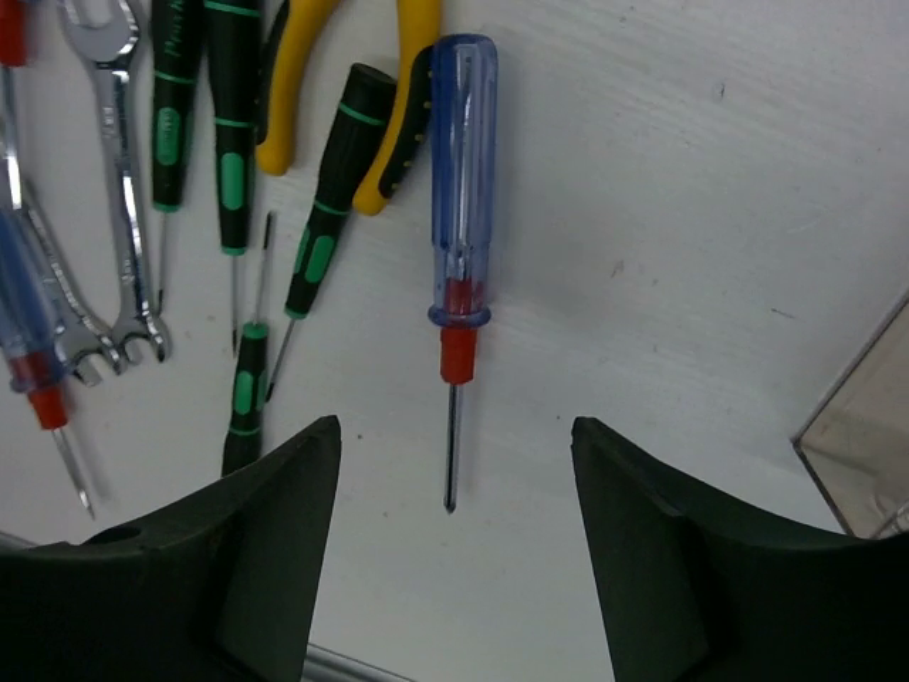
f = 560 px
If we want the yellow-handled pliers at (x=301, y=20) and the blue screwdriver at (x=465, y=60) less likely to touch, which way should the yellow-handled pliers at (x=301, y=20) be nudged sideways in the picture, right or left?

left

Does a tool sliding straight from the blue screwdriver at (x=465, y=60) to the yellow-handled pliers at (x=301, y=20) move toward the image's right edge?

no

